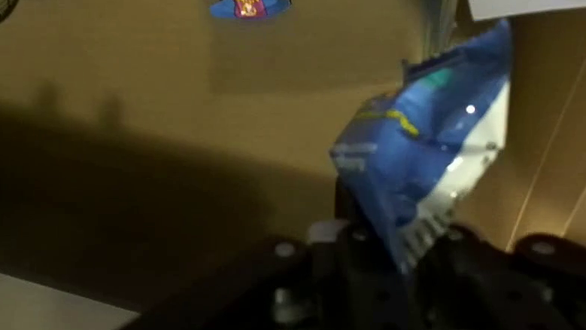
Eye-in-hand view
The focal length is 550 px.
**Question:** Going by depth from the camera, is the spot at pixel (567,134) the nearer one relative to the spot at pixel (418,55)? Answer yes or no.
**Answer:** yes

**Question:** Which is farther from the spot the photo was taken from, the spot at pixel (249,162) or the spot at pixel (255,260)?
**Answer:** spot at pixel (249,162)

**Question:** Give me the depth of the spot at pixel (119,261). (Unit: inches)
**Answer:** 29.1

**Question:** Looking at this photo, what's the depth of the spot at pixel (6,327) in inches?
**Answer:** 25.4

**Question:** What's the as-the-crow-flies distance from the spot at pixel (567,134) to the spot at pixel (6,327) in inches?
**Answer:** 25.4

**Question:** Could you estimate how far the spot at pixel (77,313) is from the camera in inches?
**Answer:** 26.4

